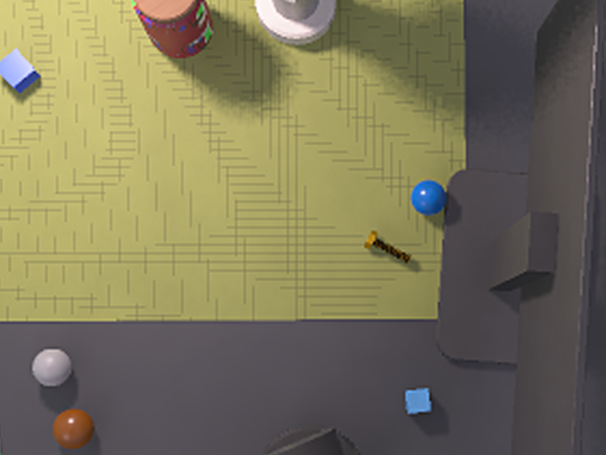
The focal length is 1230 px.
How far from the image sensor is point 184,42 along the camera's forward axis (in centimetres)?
135.9

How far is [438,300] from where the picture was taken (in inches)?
54.48

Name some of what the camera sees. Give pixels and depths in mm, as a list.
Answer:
- ball [74,428]: 1340 mm
- jar [171,7]: 1282 mm

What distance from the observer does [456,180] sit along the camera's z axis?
1397mm

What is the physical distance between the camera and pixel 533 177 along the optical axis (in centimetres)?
128.4

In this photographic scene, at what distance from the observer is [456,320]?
4.523ft

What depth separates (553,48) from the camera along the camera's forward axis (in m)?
1.227

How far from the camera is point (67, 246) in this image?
1404 mm

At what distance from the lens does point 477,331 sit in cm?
137.7
